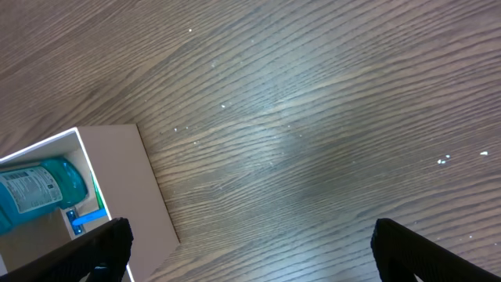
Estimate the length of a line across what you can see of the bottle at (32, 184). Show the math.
Real size: about 6.8 cm
Opposite edges: (25, 166), (44, 214)
Apparent size = sqrt((44 - 25)^2 + (214 - 166)^2) = 52 px
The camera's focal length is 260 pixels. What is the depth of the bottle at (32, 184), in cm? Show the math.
Distance = focal length * real size / apparent size = 260 * 6.8 / 52 = 34.0 cm
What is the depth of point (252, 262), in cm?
34.8
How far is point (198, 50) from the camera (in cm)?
33.6
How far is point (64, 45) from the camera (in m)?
0.378
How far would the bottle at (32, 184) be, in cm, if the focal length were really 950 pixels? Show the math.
Distance = focal length * real size / apparent size = 950 * 6.8 / 52 = 124.2 cm
